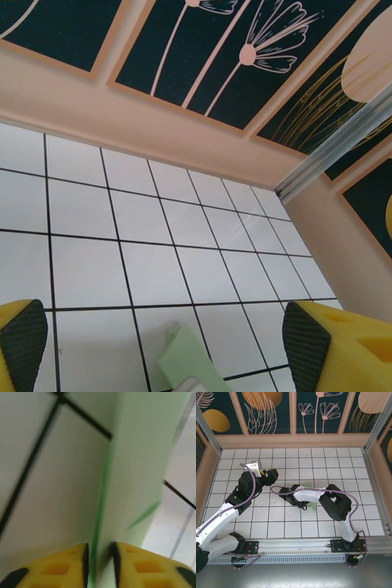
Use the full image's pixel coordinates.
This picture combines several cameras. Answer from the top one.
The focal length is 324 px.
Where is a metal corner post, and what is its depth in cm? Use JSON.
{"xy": [341, 139], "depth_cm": 79.0}
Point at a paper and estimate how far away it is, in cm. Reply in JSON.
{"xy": [190, 359], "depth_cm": 40.2}
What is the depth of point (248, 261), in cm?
60.0
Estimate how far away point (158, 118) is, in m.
0.612
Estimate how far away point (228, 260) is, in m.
0.570
